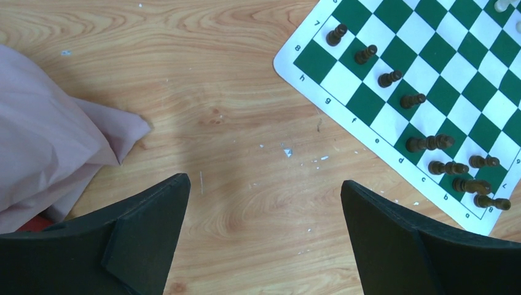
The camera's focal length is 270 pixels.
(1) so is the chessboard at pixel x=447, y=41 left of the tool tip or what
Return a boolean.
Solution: false
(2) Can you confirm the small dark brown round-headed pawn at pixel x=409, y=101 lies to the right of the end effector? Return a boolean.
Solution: true
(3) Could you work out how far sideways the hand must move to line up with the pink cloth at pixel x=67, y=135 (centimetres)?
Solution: left 12.8
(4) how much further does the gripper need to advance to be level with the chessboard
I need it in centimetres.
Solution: 23.5
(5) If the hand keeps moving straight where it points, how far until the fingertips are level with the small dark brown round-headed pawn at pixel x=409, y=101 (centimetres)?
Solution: 15.5
